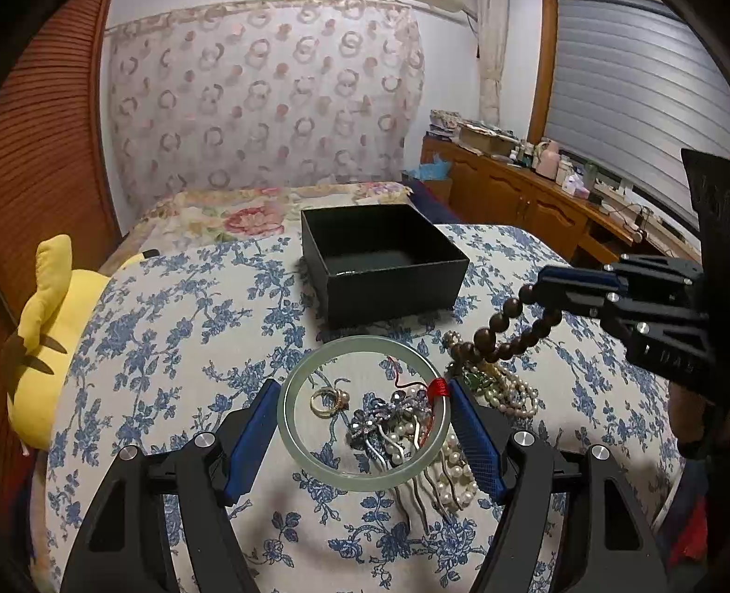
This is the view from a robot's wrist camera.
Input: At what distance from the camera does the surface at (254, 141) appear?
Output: 1699 mm
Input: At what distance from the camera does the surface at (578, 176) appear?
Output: 1152 mm
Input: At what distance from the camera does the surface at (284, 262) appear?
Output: 316 mm
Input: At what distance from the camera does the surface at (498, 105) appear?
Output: 1657 mm
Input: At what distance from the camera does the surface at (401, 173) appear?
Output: 2046 mm
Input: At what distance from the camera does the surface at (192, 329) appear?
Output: 225 mm
